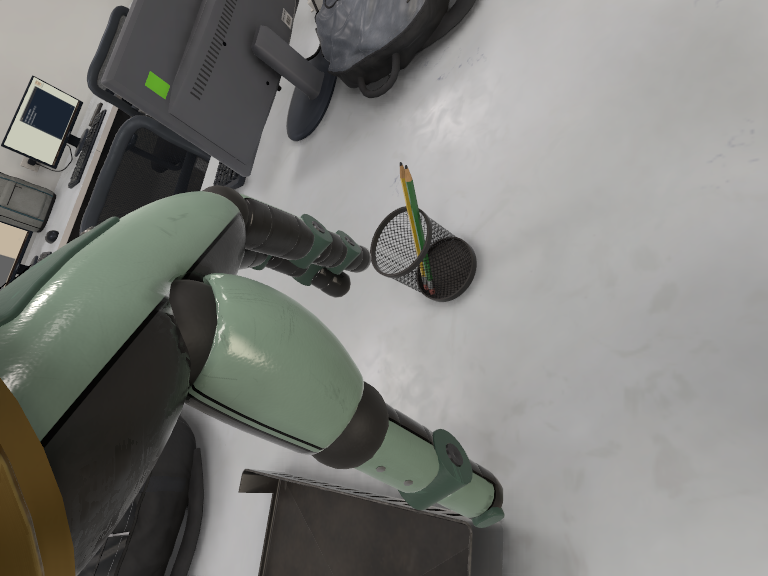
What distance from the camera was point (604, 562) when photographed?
36.3cm

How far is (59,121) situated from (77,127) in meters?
0.385

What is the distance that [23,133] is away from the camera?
2368mm

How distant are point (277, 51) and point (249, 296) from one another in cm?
87.9

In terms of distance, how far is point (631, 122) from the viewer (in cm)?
46.3

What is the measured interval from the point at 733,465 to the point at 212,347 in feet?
1.308

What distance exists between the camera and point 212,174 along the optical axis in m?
1.161

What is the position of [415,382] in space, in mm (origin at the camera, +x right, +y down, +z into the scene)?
(37, 112, 540)

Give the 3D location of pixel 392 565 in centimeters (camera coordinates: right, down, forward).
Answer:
(0.9, 29.3, 48.0)

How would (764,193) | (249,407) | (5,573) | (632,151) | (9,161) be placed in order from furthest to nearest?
(9,161) > (632,151) > (764,193) > (249,407) > (5,573)

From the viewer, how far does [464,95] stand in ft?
2.092

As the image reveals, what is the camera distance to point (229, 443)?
749mm

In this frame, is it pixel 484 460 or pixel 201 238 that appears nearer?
pixel 201 238

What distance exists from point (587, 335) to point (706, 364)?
0.094 metres

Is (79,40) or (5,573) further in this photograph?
(79,40)

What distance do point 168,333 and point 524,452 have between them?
0.426 meters

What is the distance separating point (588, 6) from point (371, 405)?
2.058ft

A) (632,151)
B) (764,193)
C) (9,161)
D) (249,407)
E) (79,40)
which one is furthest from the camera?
(79,40)

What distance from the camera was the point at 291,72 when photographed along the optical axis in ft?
2.784

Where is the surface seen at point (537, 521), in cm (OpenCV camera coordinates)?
(13.6, 20.7, 40.5)

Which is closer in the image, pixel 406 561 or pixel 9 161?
pixel 406 561

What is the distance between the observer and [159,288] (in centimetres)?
7.1

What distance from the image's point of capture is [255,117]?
835 millimetres
